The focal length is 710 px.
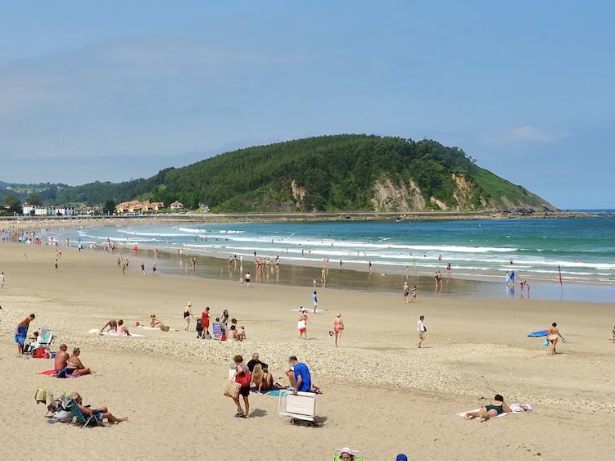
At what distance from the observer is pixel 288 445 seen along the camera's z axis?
9.72 meters

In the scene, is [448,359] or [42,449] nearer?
[42,449]

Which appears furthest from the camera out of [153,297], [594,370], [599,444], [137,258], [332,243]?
[332,243]

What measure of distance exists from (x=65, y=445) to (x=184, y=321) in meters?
12.7

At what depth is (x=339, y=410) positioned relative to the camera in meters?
11.5

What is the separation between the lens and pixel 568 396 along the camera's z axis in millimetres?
13143

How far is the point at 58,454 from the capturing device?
8568mm

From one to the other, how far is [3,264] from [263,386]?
3846 centimetres

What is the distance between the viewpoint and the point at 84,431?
31.5 feet

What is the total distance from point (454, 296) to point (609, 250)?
33.0m

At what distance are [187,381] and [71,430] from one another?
138 inches

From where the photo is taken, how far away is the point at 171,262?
164ft

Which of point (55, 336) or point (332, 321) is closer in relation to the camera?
point (55, 336)

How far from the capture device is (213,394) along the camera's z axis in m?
12.1

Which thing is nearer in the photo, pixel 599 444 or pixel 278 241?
pixel 599 444

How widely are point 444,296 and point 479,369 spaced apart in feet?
52.7

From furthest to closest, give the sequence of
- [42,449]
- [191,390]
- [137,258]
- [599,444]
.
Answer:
[137,258] > [191,390] > [599,444] > [42,449]

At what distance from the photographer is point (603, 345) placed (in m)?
19.2

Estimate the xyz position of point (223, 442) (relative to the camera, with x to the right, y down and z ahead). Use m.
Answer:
(-1.15, 2.87, 9.59)

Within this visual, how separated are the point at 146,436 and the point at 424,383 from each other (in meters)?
6.00

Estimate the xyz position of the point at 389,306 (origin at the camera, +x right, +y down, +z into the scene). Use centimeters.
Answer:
(302, 290, 2775)

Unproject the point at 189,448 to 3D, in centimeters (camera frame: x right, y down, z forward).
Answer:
(-155, 286, 923)

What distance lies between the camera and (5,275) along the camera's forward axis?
37.4 metres
